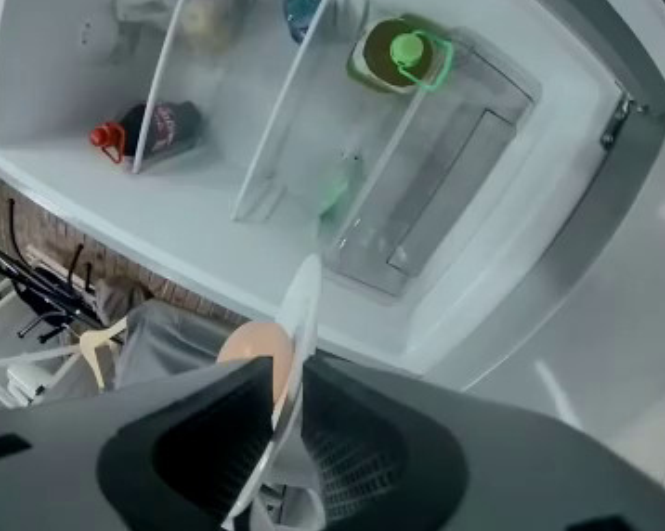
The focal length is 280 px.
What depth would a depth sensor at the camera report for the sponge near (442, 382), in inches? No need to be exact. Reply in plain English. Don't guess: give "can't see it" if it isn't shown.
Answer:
can't see it
